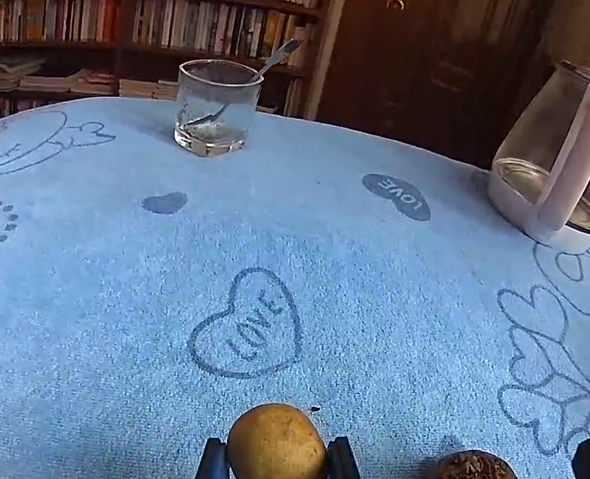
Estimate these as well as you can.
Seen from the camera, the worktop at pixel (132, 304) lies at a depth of 23 centimetres.
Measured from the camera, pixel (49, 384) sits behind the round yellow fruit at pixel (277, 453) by 8 centimetres.
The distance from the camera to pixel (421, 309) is 29 centimetres.
